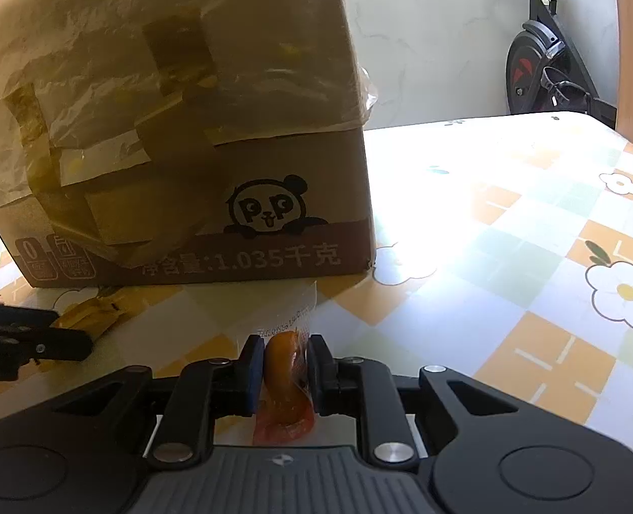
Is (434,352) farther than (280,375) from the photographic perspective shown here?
Yes

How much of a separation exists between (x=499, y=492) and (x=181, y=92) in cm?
18.7

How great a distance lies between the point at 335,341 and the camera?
0.186 metres

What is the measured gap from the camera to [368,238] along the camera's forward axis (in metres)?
0.210

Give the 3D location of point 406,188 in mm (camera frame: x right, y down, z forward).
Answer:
(73, -55, 296)

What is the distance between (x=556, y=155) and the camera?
303mm

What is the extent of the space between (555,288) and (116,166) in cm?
25.5

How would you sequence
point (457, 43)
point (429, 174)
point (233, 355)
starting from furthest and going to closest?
1. point (457, 43)
2. point (429, 174)
3. point (233, 355)

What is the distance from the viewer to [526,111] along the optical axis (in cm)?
120.4

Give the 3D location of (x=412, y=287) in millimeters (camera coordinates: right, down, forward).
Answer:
(54, 17, 206)

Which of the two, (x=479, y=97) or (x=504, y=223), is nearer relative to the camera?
(x=504, y=223)

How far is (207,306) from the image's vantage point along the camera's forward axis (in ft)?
0.729

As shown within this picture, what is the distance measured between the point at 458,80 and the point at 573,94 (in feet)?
2.900

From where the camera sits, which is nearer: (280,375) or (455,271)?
(280,375)

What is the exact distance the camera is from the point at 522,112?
4.133 ft

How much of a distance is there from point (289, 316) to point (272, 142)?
3.68 inches

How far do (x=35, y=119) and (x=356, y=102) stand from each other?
0.605ft

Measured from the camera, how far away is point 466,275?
0.206 metres

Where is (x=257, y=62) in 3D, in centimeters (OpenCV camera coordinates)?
(-2.5, -8.7, 15.0)

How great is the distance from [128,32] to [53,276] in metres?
0.211

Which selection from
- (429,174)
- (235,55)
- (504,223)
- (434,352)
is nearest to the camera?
(235,55)

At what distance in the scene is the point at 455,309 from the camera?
7.35 inches

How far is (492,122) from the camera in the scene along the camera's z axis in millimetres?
398
